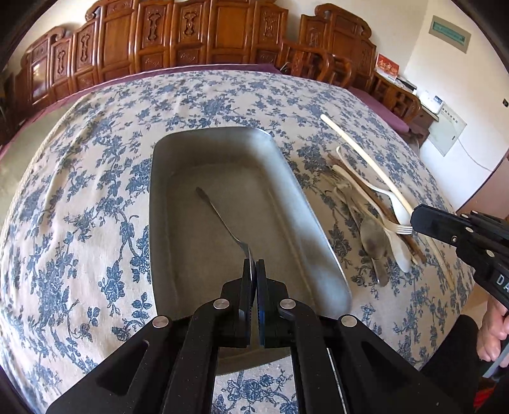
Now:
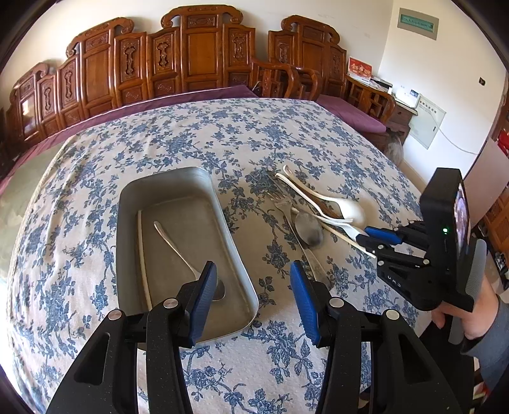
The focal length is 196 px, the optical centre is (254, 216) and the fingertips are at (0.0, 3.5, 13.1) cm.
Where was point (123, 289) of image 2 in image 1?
[153, 274]
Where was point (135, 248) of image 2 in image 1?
[166, 221]
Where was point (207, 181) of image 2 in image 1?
[266, 144]
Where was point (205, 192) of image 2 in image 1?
[259, 158]
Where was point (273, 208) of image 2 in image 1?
[330, 189]
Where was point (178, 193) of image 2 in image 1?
[222, 156]
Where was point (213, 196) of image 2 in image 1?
[275, 161]
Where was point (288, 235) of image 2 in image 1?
[347, 221]
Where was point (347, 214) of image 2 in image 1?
[396, 207]
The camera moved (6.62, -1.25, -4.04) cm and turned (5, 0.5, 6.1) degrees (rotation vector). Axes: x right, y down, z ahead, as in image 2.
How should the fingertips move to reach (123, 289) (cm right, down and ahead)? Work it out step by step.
Match in image 1: (153, 274)
Lens distortion: too large to triangulate
Estimated depth: about 14.5 cm
Right of the camera: about -12.3 cm
Down from the camera: about 6.9 cm
From the fingertips = (right, down, depth) - fingertips = (-12.3, 6.9, 14.5) - (0.0, 3.5, 13.1) = (-12.3, 3.4, 1.4) cm
Between the fingers? no
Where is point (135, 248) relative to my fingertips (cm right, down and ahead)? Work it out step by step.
Match in image 1: (166, 221)
Lens distortion: too large to triangulate
Estimated depth: about 21.2 cm
Right of the camera: about -15.0 cm
Down from the camera: about 4.0 cm
From the fingertips = (right, down, depth) - fingertips = (-15.0, 4.0, 21.2) - (0.0, 3.5, 13.1) = (-15.0, 0.5, 8.1) cm
Between the fingers? no
